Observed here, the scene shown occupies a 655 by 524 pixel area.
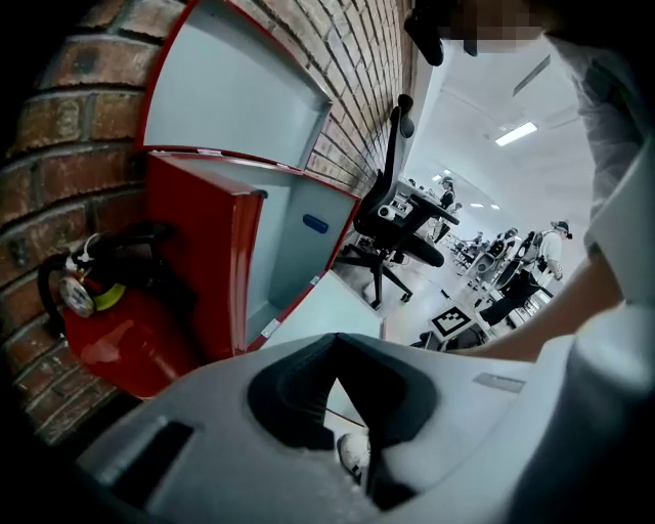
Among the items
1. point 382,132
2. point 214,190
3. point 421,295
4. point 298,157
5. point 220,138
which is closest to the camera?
point 214,190

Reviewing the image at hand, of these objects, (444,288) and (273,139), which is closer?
(273,139)

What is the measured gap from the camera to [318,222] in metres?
0.400

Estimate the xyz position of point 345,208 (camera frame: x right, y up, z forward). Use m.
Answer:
(0.035, 0.120, 0.355)

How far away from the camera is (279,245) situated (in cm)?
47.8

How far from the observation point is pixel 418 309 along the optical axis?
3.487 feet

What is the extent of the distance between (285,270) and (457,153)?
4523 mm

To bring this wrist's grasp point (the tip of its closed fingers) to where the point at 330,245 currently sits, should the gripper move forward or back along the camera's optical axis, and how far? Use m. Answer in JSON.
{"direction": "forward", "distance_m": 0.303}

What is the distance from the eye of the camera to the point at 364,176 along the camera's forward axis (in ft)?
3.407

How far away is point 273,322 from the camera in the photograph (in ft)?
0.773

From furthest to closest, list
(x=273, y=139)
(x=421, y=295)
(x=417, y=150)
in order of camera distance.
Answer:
(x=417, y=150) → (x=421, y=295) → (x=273, y=139)

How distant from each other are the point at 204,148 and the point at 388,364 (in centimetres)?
29.3

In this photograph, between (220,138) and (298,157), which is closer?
(220,138)

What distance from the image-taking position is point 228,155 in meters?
0.182

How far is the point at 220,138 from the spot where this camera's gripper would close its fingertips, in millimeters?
284

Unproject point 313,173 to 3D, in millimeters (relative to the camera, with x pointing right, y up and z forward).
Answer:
(-56, 284, 473)

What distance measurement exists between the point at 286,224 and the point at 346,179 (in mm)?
496

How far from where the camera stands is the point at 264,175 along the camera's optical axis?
11.01 inches

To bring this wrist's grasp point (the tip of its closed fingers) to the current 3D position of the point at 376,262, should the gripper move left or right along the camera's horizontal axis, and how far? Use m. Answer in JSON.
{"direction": "right", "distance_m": 0.301}

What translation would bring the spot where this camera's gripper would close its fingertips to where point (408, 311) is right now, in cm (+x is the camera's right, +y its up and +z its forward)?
(54.8, -32.2, 88.8)

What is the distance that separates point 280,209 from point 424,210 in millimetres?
579

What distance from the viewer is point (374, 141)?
2.583 ft

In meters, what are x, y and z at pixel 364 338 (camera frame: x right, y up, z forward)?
(0.023, -0.054, 0.096)

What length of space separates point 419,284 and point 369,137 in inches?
55.13

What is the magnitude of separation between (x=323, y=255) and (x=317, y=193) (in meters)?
0.166

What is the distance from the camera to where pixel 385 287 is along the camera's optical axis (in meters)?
1.155
